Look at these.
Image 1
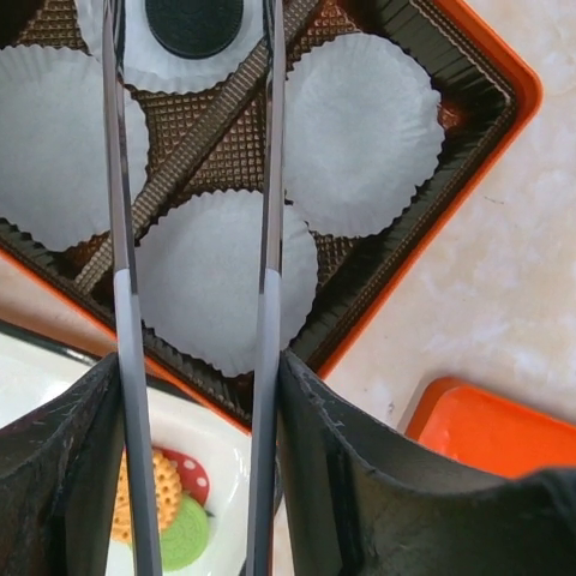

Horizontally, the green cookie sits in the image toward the left.
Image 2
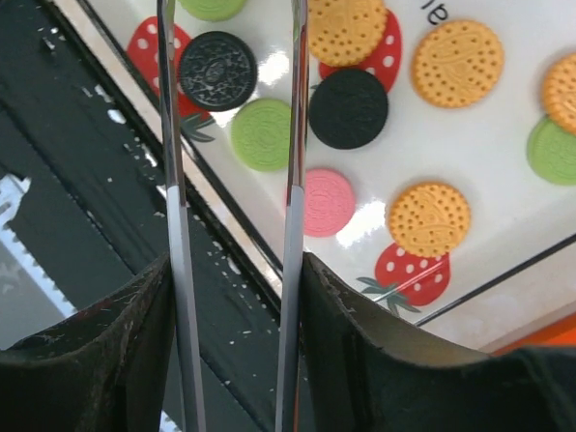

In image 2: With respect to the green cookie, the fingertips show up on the left side of the frame.
